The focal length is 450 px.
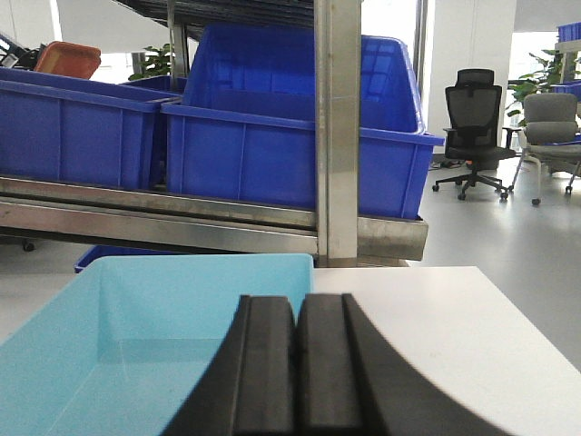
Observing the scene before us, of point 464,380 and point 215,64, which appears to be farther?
point 215,64

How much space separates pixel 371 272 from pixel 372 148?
19.8cm

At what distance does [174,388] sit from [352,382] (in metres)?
0.401

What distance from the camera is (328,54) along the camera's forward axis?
615 mm

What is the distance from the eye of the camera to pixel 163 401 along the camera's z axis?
41.9 cm

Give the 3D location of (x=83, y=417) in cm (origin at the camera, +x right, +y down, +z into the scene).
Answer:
(-18.3, 18.9, 40.2)

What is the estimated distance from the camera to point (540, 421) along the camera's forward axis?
0.392 m

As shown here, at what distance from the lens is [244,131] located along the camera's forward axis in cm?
73.1

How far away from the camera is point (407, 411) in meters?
0.068

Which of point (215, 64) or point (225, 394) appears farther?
point (215, 64)

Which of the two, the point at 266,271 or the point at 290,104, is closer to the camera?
the point at 266,271

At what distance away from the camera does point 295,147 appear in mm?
727

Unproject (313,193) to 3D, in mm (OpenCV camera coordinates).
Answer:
(39, -17, 743)

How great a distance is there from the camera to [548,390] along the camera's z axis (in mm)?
428

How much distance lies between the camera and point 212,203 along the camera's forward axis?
739 millimetres

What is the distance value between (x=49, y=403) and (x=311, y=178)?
474mm

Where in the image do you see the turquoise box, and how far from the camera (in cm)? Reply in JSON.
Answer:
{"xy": [136, 327], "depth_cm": 51.0}

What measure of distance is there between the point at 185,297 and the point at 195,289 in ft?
0.051

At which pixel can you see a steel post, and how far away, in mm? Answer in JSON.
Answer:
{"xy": [339, 126], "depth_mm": 657}
